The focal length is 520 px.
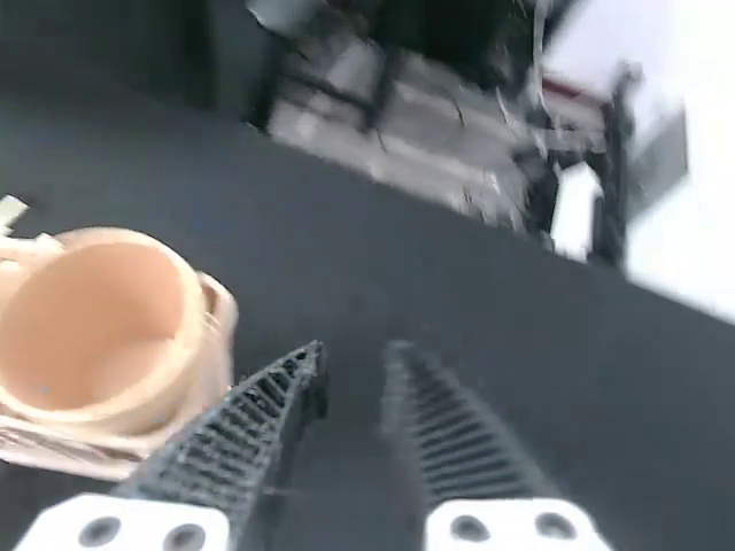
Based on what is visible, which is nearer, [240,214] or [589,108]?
[240,214]

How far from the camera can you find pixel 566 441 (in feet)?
1.26

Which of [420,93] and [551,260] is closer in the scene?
[551,260]

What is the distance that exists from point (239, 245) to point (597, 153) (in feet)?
3.95

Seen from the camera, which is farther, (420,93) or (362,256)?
(420,93)

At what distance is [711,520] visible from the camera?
37.5cm

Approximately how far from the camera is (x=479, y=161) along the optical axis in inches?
61.22

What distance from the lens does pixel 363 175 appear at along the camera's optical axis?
1.562 feet

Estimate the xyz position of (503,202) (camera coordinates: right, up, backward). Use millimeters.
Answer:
(410, 189, -1491)

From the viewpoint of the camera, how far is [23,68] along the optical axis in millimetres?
469

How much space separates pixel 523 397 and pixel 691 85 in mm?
1121

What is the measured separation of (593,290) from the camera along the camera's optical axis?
1.483ft

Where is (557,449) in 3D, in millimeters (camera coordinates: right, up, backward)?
(144, -132, -381)

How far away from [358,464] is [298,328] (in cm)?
10.6

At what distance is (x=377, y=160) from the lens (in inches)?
58.55

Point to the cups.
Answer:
(97, 333)

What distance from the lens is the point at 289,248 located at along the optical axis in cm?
42.7

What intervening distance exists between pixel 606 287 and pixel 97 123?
465 mm
